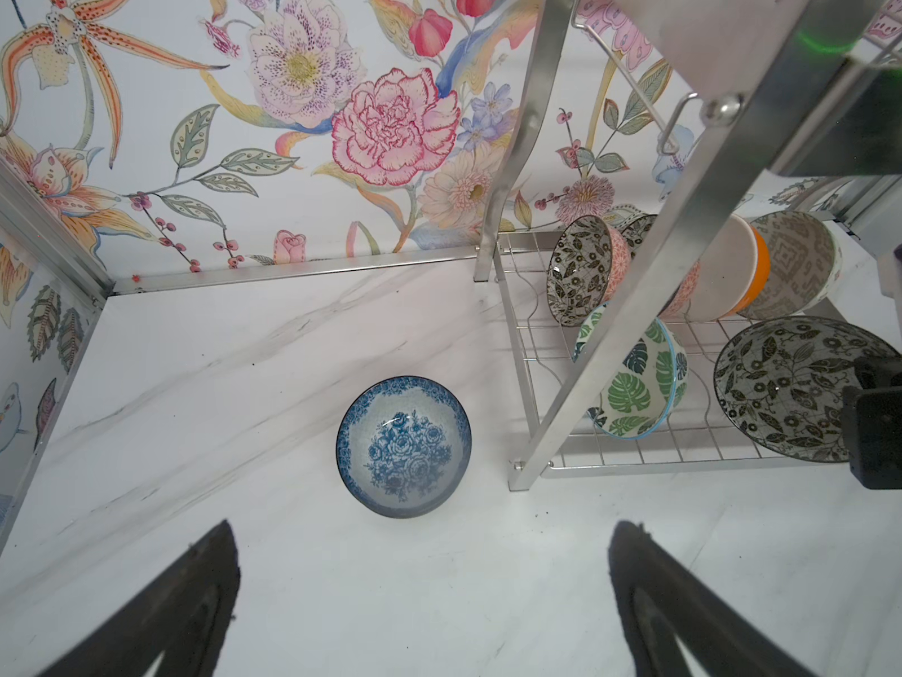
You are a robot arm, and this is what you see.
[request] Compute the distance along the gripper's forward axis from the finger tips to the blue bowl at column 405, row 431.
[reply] About 23.2cm.
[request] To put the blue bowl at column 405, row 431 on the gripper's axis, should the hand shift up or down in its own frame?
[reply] Down.
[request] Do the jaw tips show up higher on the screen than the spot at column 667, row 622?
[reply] Yes.
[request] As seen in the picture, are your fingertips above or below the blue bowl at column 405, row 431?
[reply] Below.
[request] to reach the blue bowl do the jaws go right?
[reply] No.
